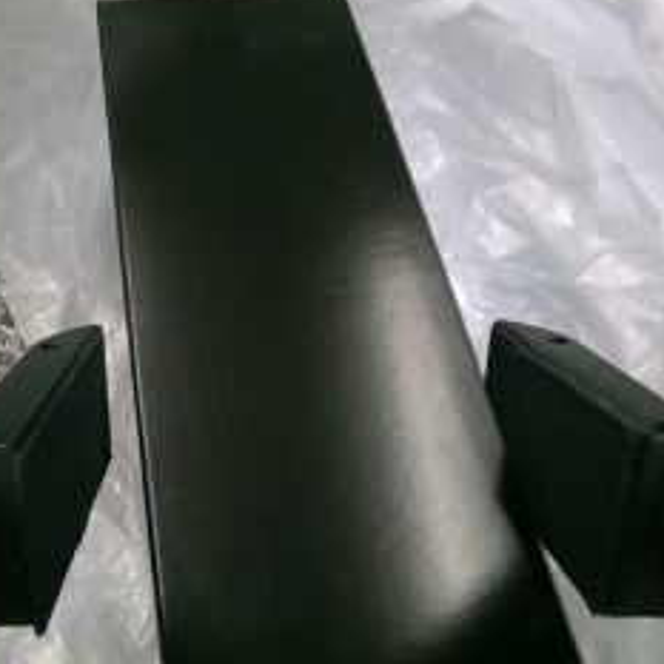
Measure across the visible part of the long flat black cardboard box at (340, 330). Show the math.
Real size ≈ 4.6 cm
Opposite edges: (133, 352), (459, 318)
Size in the image = √((459 − 133)² + (352 − 318)²) = 328 px
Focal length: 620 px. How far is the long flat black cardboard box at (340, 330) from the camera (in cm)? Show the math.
Distance = focal length × real size ÷ size in the image = 620 × 4.6 ÷ 328 = 8.7 cm
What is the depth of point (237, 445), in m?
0.08
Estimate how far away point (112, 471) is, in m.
0.13
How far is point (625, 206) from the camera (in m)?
0.15
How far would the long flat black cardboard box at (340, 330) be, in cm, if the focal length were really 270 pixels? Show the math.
Distance = focal length × real size ÷ size in the image = 270 × 4.6 ÷ 328 = 3.8 cm
